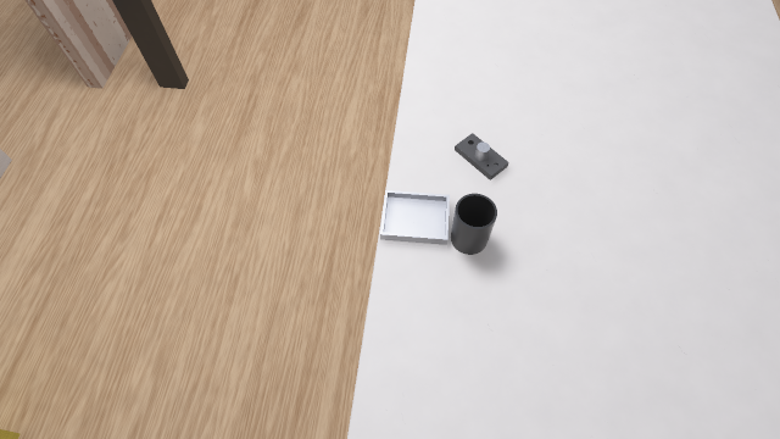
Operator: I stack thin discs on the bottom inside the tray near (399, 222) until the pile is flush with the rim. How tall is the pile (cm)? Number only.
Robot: 1.6
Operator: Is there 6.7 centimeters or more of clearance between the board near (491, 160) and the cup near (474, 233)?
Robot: yes
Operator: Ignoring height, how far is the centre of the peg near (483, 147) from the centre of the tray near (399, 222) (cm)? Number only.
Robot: 20.9
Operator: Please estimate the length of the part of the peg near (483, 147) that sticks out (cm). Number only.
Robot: 3.2
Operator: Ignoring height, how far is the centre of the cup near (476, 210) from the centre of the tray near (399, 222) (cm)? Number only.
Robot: 11.6
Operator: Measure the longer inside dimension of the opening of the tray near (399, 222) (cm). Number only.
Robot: 12.2
